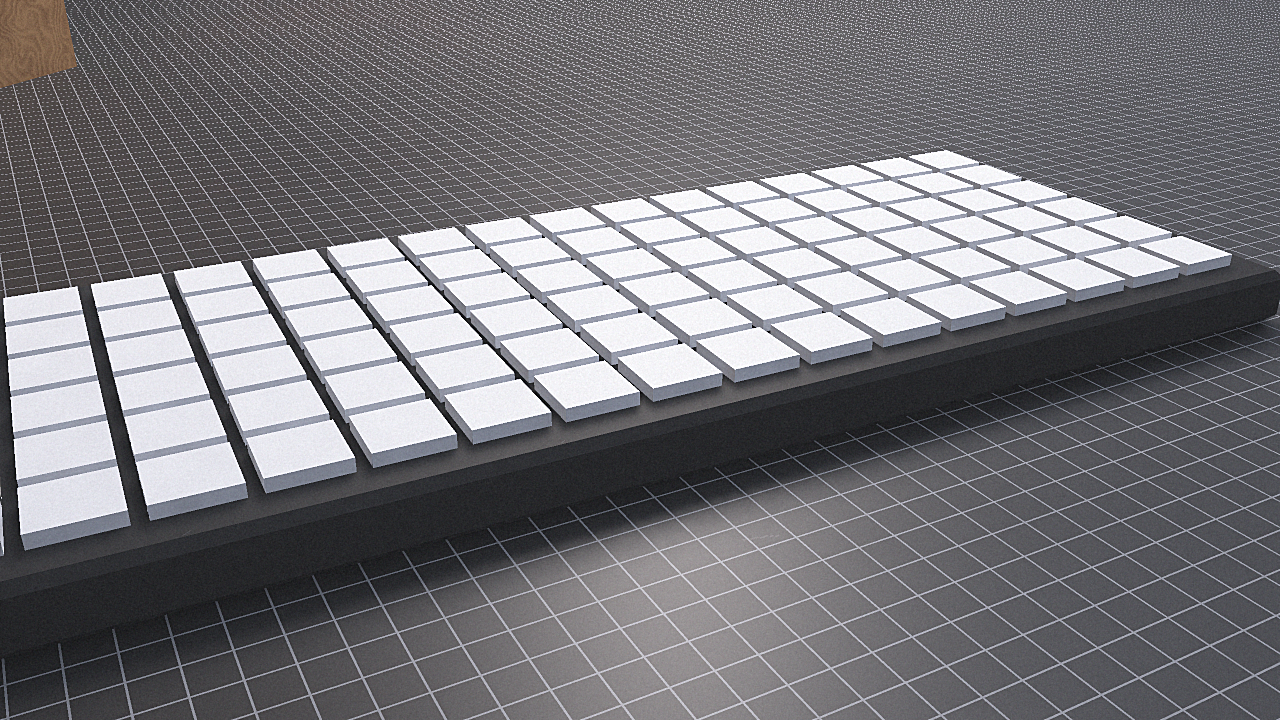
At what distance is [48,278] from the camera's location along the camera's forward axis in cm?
33.7

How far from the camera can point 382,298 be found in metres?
0.279

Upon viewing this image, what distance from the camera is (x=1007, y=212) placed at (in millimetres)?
337

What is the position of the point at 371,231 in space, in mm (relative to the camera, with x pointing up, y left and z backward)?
(40, 84, -373)

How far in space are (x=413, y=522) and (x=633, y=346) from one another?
0.066m

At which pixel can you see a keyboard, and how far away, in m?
(537, 369), 0.245 m

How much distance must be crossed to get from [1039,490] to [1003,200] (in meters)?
0.136

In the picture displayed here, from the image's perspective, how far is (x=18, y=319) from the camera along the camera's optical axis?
0.268 meters

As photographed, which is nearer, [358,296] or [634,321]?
[634,321]

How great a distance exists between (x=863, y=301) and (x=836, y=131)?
8.69 inches

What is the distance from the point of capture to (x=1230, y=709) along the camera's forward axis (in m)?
0.178

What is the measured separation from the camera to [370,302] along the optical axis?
0.277 metres

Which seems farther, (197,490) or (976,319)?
(976,319)

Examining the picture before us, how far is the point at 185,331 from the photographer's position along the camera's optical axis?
26.9cm

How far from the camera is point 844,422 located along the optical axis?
0.252m

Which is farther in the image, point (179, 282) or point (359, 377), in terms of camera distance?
point (179, 282)

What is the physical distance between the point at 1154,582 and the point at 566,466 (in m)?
0.106

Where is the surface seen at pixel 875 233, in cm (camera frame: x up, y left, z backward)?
(3.4, -6.4, -32.4)
